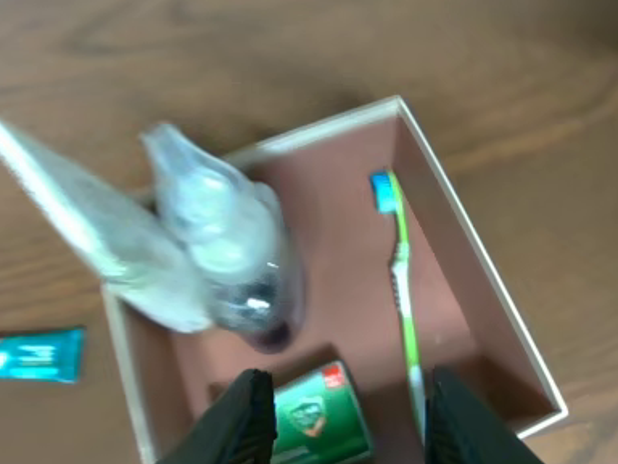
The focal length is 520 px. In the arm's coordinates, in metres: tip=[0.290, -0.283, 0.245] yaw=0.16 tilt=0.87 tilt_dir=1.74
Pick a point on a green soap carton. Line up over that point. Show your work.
Green soap carton: pixel (324, 418)
Going straight down, the gripper lands at: (339, 426)
Error right in the picture ≈ -0.008 m
Error up in the picture ≈ 0.004 m
Picture right, in the arm's axes = (cos(yaw), sin(yaw)) = (cos(0.16), sin(0.16)) = (0.987, 0.159)
Picture up, in the arm's axes = (-sin(yaw), cos(yaw)) = (-0.159, 0.987)
Move = error right × picture right + error up × picture up = -0.008 × (0.987, 0.159) + 0.004 × (-0.159, 0.987) = (-0.009, 0.003) m
Goal = tip + move = (0.290, -0.283) + (-0.009, 0.003) = (0.281, -0.280) m
Distance to move = √((-0.009)² + 0.003²) = 0.009 m
Lined up before moving (within 0.02 m)? 0.009 < 0.02, so yes
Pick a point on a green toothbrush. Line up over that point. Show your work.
Green toothbrush: pixel (404, 305)
Going straight down, the gripper lands at: (339, 426)
Error right in the picture ≈ 0.043 m
Error up in the picture ≈ 0.075 m
Picture right, in the arm's axes = (cos(yaw), sin(yaw)) = (cos(0.16), sin(0.16)) = (0.987, 0.159)
Picture up, in the arm's axes = (-sin(yaw), cos(yaw)) = (-0.159, 0.987)
Move = error right × picture right + error up × picture up = 0.043 × (0.987, 0.159) + 0.075 × (-0.159, 0.987) = (0.031, 0.081) m
Goal = tip + move = (0.290, -0.283) + (0.031, 0.081) = (0.321, -0.202) m
Distance to move = √(0.031² + 0.081²) = 0.087 m
Lined up before moving (within 0.02 m)? 0.087 ≥ 0.02, so no
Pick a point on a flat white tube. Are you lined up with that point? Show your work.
Flat white tube: pixel (58, 200)
Going straight down, the gripper lands at: (339, 426)
Error right in the picture ≈ -0.097 m
Error up in the picture ≈ 0.067 m
Picture right, in the arm's axes = (cos(yaw), sin(yaw)) = (cos(0.16), sin(0.16)) = (0.987, 0.159)
Picture up, in the arm's axes = (-sin(yaw), cos(yaw)) = (-0.159, 0.987)
Move = error right × picture right + error up × picture up = -0.097 × (0.987, 0.159) + 0.067 × (-0.159, 0.987) = (-0.106, 0.051) m
Goal = tip + move = (0.290, -0.283) + (-0.106, 0.051) = (0.184, -0.232) m
Distance to move = √((-0.106)² + 0.051²) = 0.118 m
Lined up (within 0.02 m)? 0.118 ≥ 0.02, so no
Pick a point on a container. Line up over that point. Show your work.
Container: pixel (335, 224)
Going straight down, the gripper lands at: (339, 426)
Error right in the picture ≈ -0.004 m
Error up in the picture ≈ 0.134 m
Picture right, in the arm's axes = (cos(yaw), sin(yaw)) = (cos(0.16), sin(0.16)) = (0.987, 0.159)
Picture up, in the arm's axes = (-sin(yaw), cos(yaw)) = (-0.159, 0.987)
Move = error right × picture right + error up × picture up = -0.004 × (0.987, 0.159) + 0.134 × (-0.159, 0.987) = (-0.025, 0.132) m
Goal = tip + move = (0.290, -0.283) + (-0.025, 0.132) = (0.265, -0.151) m
Distance to move = √((-0.025)² + 0.132²) = 0.134 m
Lined up before moving (within 0.02 m)? 0.134 ≥ 0.02, so no
